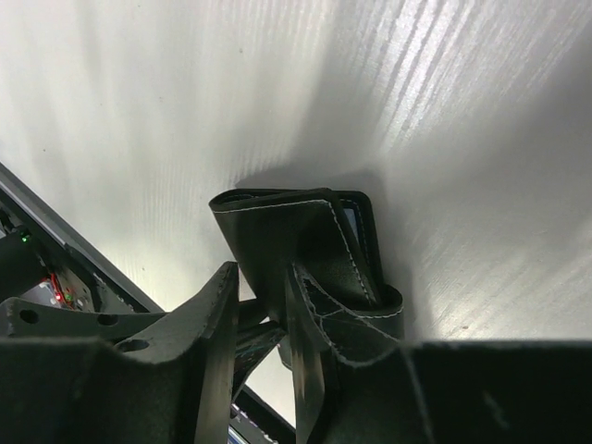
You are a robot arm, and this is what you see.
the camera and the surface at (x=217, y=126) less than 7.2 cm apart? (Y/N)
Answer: N
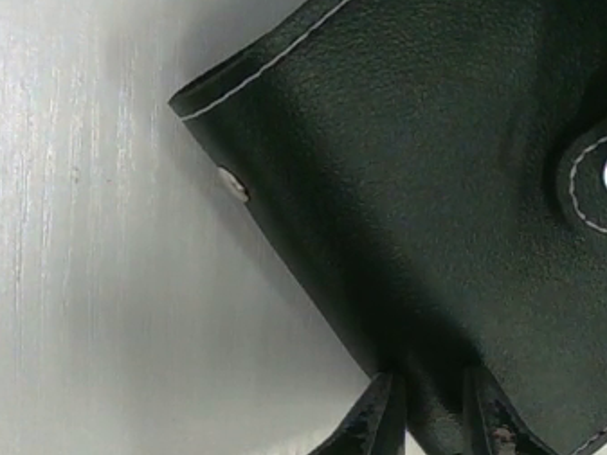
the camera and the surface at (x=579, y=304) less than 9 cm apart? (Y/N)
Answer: N
